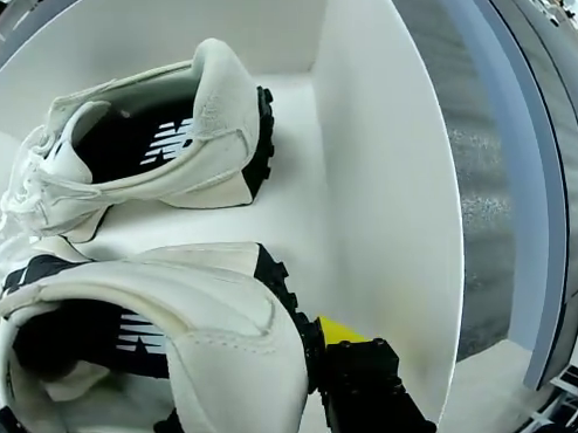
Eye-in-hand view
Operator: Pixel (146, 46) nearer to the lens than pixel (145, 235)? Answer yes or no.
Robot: Yes
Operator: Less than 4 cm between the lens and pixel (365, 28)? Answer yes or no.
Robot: No
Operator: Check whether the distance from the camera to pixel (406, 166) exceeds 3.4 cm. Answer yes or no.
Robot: Yes
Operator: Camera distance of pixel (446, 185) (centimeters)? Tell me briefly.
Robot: Around 6.1 cm.
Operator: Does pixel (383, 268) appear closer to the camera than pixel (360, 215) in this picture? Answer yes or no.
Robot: Yes
